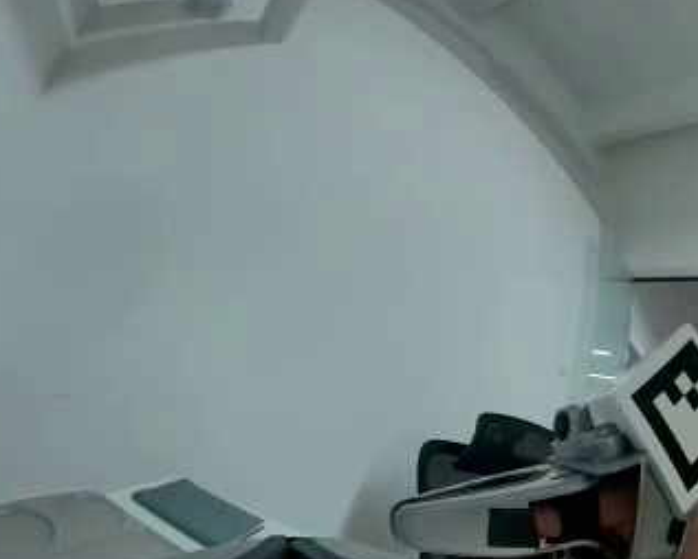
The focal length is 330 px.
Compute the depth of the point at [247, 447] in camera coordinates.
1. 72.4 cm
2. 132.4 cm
1
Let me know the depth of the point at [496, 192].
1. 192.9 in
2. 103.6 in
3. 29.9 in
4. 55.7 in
4
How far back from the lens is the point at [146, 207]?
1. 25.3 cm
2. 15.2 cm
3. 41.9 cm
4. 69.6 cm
4
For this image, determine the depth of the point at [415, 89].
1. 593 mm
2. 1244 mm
2
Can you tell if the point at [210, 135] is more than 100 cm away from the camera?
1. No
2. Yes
1
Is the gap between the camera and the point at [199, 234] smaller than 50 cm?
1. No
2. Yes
1
